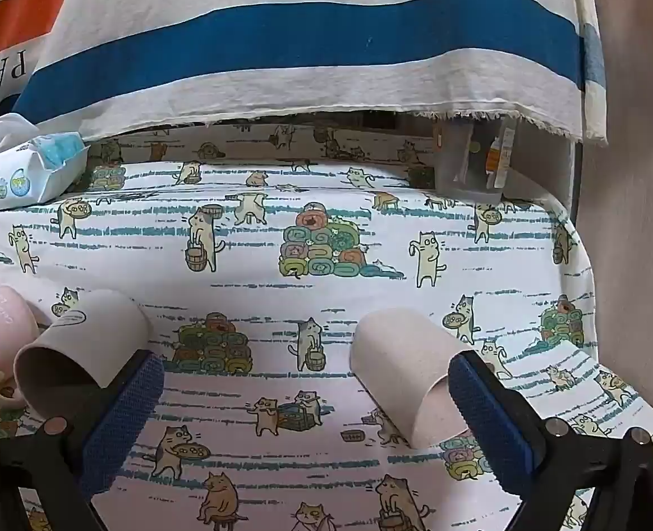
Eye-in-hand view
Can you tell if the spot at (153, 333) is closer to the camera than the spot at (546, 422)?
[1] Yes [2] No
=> [2] No
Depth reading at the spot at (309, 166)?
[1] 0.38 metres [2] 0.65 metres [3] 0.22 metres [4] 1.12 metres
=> [1] 0.38 metres
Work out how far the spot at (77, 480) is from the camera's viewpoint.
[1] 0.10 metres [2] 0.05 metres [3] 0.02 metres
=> [2] 0.05 metres
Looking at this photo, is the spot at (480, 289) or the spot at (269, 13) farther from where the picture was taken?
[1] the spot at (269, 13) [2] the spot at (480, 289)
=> [2] the spot at (480, 289)
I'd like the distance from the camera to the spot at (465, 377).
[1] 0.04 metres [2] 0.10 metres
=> [2] 0.10 metres
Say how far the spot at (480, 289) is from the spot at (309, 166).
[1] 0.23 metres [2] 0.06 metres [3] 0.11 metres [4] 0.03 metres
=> [1] 0.23 metres
